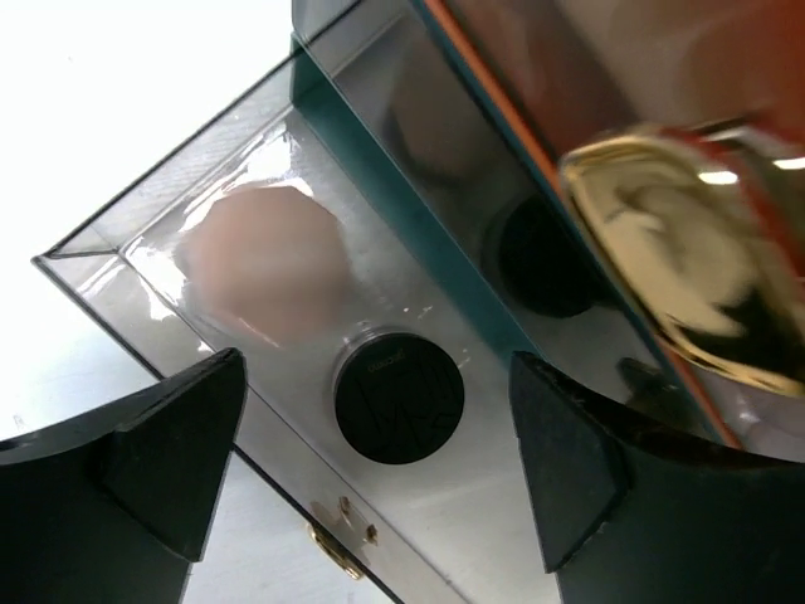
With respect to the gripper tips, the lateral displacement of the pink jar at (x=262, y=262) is 5.9 cm left.
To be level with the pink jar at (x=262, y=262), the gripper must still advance 8.7 cm.
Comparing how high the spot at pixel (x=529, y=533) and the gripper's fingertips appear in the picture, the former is lower.
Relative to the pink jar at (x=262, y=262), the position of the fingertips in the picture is lower.
